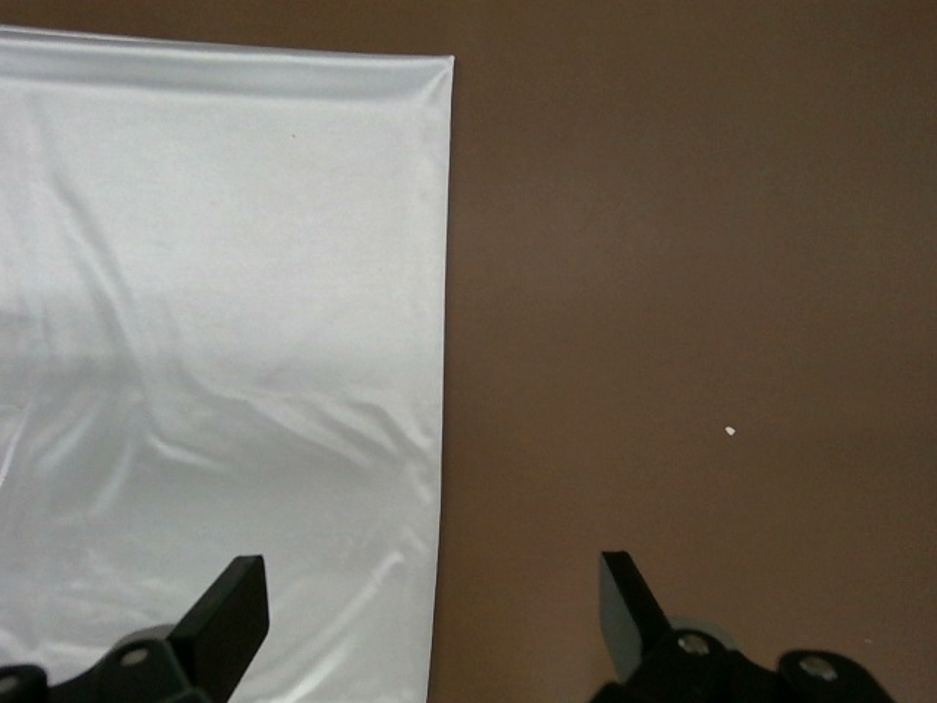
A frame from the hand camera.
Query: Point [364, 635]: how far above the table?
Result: It's 0 mm up.
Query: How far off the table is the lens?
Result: It's 566 mm up.
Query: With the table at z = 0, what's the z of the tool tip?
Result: The drop is 411 mm.
